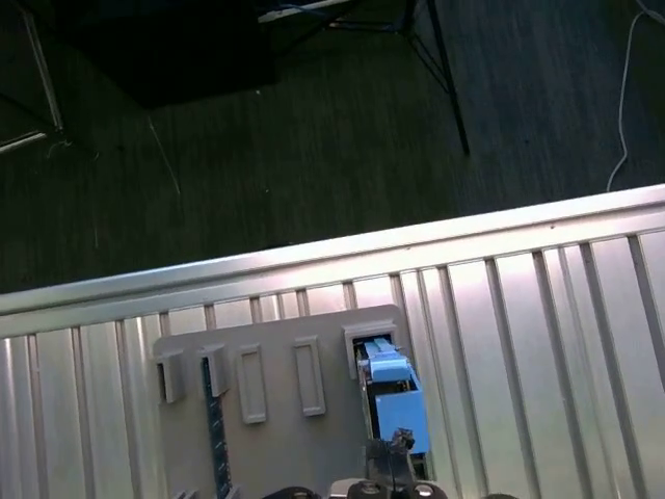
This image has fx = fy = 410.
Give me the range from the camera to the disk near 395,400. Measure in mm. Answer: roughly 189 mm
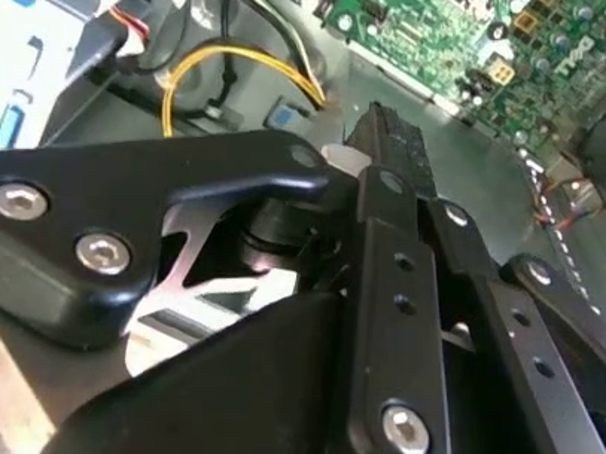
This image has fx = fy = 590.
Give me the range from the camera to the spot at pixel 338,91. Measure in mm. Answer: roughly 317 mm
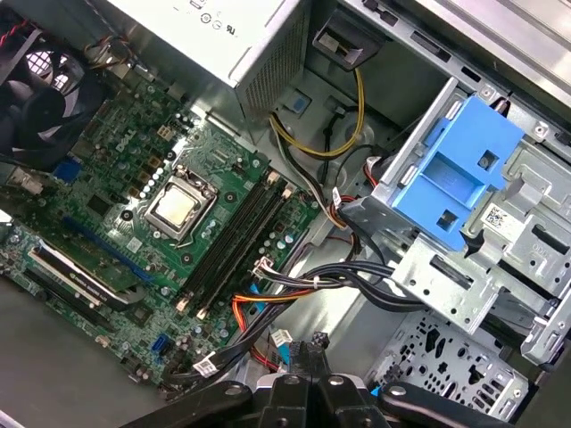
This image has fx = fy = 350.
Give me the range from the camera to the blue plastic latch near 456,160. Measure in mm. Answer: roughly 203 mm
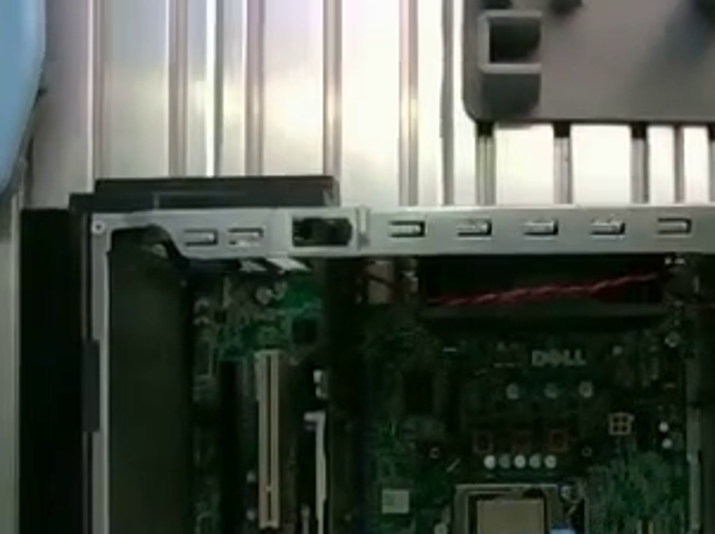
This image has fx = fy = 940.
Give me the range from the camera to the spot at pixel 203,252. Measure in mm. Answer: roughly 323 mm
